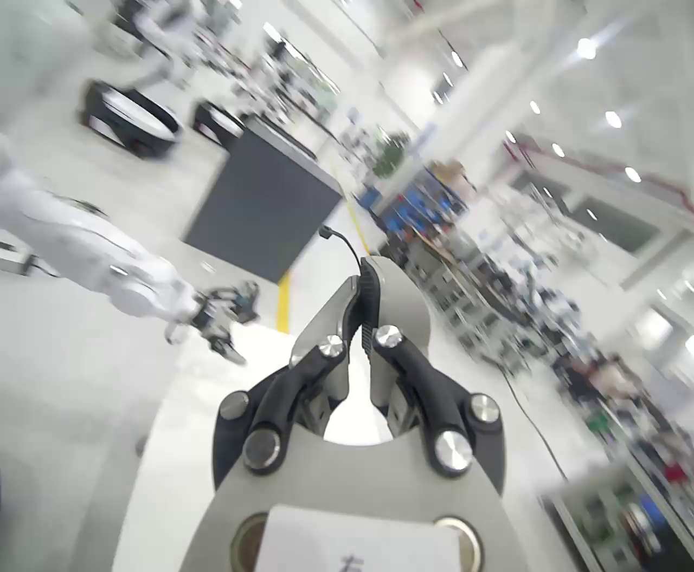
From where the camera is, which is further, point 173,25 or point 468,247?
point 468,247

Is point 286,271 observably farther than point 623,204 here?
No

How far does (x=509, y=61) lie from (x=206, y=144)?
245.30 inches

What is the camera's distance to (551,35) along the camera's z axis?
4484 millimetres

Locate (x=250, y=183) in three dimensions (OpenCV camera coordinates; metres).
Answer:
(-0.649, -0.561, 1.620)

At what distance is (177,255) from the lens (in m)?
1.761

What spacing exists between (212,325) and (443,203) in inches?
237.46

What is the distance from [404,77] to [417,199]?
3.674m

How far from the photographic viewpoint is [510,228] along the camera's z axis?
18.720 ft

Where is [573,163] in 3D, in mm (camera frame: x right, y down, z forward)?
(5271, -2555, 5868)

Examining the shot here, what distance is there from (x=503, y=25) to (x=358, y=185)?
4818mm

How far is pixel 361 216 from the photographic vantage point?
258.10 inches

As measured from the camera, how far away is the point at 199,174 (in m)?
2.733

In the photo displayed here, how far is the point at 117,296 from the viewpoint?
39.8 centimetres

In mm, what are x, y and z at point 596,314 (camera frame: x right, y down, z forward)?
(5617, 1018, 5656)

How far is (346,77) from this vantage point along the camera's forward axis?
668.3 cm

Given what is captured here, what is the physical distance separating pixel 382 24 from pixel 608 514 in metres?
9.540

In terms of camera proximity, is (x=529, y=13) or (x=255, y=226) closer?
(x=255, y=226)

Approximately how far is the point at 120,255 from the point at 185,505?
1.424ft

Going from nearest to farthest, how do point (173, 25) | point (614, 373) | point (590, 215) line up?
point (173, 25)
point (614, 373)
point (590, 215)

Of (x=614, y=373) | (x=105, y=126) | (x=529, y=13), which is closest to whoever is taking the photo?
(x=105, y=126)

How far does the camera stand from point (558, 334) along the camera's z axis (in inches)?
187.31

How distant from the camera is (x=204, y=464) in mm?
454
